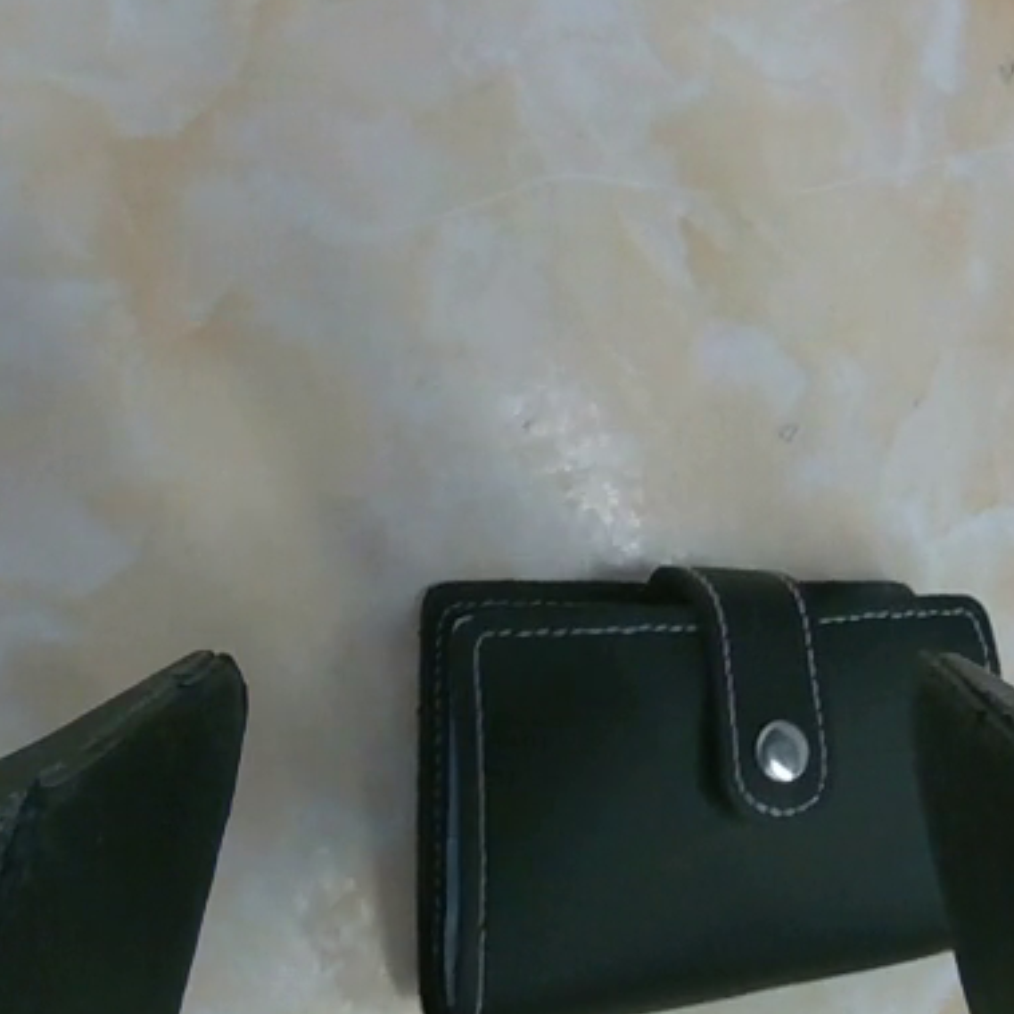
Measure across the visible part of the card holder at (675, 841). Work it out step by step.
Physical size ~ 7.3 cm
Edge pixels: (707, 568), (707, 999)
Size in the image = 999 - 568 = 431 px
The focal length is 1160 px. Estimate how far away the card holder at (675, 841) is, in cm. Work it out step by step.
Distance from the camera = focal length * physical size / size in the image = 1160 * 7.3 / 431 = 19.6 cm
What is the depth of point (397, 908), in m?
0.20
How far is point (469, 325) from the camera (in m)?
0.20
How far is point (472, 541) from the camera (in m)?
0.20
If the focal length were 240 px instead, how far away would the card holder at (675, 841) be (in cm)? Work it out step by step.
Distance from the camera = focal length * physical size / size in the image = 240 * 7.3 / 431 = 4.1 cm
